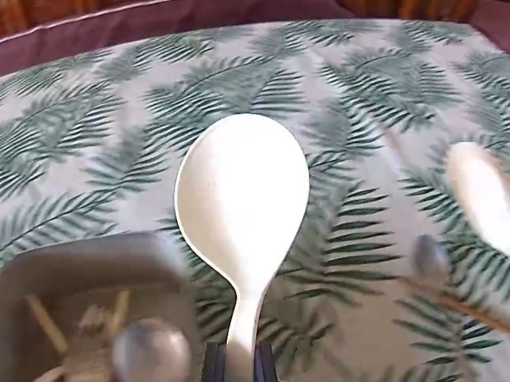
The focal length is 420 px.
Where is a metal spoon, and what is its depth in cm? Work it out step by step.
Position in the image: (150, 351)
Edges: (111, 362), (190, 351)
Apparent size = sqrt((190 - 111)^2 + (362 - 351)^2) = 80 px
True size: about 4.7 cm
Depth = focal length * true size / apparent size = 420 * 4.7 / 80 = 24.7 cm
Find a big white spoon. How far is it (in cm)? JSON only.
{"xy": [241, 185], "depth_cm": 15.0}
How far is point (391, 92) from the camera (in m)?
0.434
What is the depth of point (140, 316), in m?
0.266
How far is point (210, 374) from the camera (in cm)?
10.5
